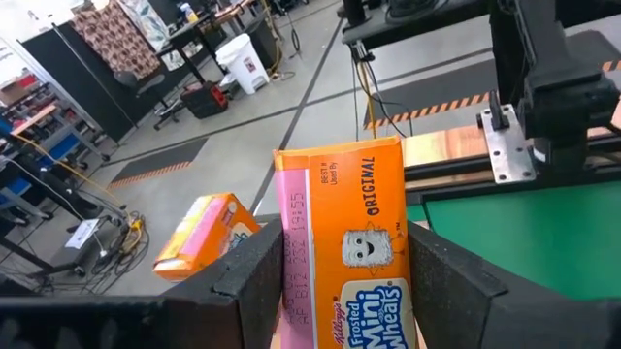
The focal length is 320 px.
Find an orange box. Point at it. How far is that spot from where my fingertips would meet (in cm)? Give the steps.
Where the fingertips would meet: at (342, 232), depth ≈ 11.0 cm
Orange box: at (218, 224), depth ≈ 25.1 cm
Ahead = object depth - fingertip depth = 25.1 - 11.0 = 14.1 cm
Right of the fingertips ≈ -8.5 cm
Down from the fingertips ≈ 1.8 cm
Distance = sqrt(ahead^2 + right^2 + down^2) = sqrt(14.1^2 + (-8.5)^2 + 1.8^2) = 16.6 cm
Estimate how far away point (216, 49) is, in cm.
393.2
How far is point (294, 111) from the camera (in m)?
2.993
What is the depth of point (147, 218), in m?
2.731
